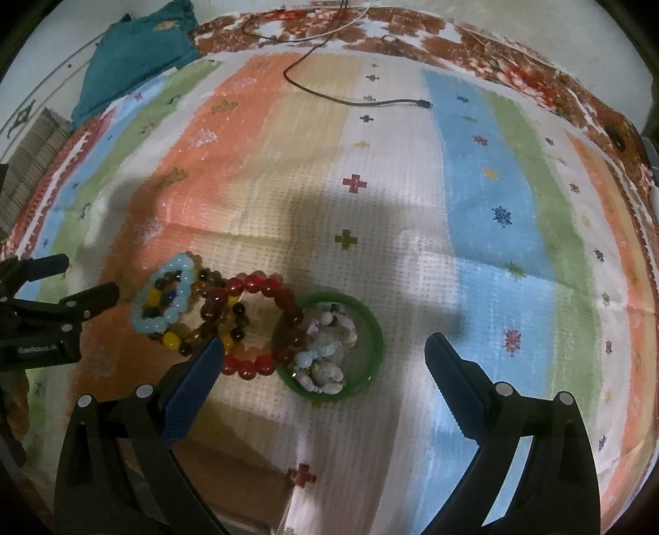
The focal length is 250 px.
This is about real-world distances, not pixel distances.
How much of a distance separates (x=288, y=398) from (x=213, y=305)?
0.267 feet

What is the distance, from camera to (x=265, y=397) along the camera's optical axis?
0.482ft

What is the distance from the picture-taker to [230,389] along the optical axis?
14.8cm

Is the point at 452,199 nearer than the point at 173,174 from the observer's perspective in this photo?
Yes

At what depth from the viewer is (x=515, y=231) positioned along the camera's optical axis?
0.19 metres

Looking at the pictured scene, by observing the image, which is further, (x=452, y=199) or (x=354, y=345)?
(x=452, y=199)

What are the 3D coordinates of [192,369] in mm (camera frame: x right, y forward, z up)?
(-50, 78, -37)

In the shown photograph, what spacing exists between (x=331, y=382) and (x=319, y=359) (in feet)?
0.06

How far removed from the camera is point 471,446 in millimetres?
124

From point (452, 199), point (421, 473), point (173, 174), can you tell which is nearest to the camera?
point (421, 473)

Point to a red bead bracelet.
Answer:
[264,288]

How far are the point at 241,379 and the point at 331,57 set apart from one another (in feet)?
1.58

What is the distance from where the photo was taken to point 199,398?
0.08 m

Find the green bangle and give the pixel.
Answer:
(373, 325)

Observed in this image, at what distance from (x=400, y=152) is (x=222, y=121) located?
0.713 ft

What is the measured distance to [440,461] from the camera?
0.399ft

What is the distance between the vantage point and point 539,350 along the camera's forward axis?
0.481ft

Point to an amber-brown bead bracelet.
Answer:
(214,309)

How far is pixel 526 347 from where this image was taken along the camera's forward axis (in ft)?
0.49

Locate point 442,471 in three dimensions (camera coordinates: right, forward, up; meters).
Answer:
(0.077, 0.118, -0.137)
